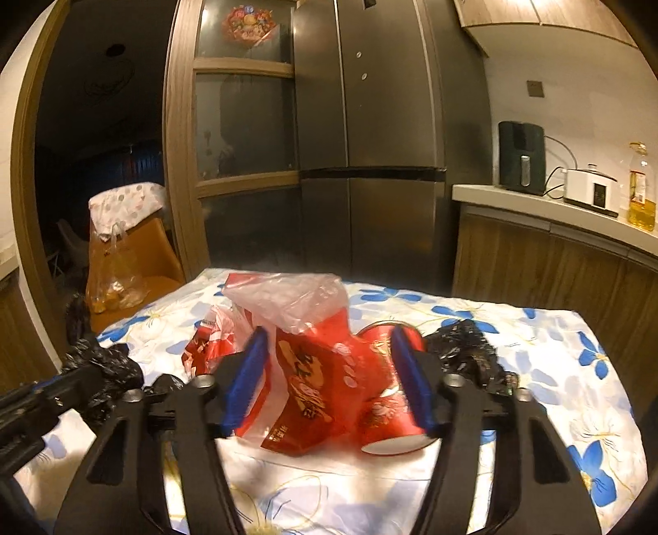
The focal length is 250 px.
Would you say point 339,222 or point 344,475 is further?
point 339,222

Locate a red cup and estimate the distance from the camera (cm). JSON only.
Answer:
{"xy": [387, 412], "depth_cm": 13.2}

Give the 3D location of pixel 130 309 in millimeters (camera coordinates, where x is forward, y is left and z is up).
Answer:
(700, 708, -144)

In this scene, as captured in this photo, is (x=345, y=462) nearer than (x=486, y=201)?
Yes

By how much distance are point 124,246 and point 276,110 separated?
938mm

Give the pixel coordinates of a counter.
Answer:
(555, 210)

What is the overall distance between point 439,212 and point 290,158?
32.61 inches

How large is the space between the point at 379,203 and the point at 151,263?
101.6 cm

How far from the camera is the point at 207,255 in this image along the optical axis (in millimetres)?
1030

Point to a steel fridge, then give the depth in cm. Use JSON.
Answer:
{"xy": [370, 165], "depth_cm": 81.2}

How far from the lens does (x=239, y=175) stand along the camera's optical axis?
1.061 m

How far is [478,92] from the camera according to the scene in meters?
0.771

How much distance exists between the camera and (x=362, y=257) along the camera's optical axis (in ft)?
3.216

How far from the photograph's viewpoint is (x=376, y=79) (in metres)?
0.663

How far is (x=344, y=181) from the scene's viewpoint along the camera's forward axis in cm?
93.4

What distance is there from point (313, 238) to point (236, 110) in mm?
723

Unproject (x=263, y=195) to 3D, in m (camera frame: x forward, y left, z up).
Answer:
(1.139, 0.302, 0.349)

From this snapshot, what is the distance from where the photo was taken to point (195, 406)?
0.061 m

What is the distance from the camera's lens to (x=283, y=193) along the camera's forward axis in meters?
1.199

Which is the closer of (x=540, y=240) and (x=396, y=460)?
(x=396, y=460)
